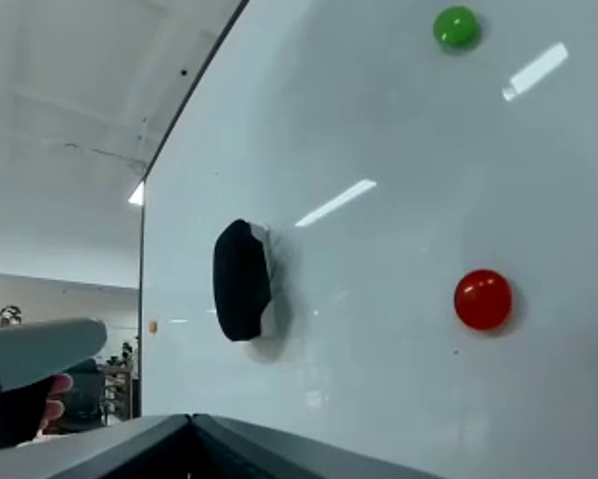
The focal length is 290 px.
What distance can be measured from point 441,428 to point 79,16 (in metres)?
3.050

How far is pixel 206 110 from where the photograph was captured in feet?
1.512

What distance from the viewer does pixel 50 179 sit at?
2.924 m

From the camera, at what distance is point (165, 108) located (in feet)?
9.106

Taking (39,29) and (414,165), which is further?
(39,29)

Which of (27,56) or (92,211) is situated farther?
(92,211)

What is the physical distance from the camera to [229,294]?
254mm

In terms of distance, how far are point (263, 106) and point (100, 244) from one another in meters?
4.155

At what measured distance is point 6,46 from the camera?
146.0 centimetres

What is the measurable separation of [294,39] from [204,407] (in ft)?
1.503

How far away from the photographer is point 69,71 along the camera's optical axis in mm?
1994

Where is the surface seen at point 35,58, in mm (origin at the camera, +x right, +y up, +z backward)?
(-2217, 1817, -1705)

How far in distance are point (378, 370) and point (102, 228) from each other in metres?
4.321

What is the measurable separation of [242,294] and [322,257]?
0.248 ft

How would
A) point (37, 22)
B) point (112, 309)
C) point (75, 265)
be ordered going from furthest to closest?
point (112, 309) > point (75, 265) > point (37, 22)

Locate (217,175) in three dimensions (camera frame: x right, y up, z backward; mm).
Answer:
(-110, 93, -395)

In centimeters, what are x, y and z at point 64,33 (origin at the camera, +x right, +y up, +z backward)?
(-181.7, 190.7, -167.6)

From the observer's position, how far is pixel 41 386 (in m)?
0.121

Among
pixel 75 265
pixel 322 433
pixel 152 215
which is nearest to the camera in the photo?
pixel 322 433

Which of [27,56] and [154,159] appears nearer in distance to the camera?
[154,159]

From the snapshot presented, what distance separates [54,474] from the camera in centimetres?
3.7

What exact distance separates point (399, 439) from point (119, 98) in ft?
11.055

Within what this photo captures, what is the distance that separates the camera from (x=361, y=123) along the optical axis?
228 millimetres
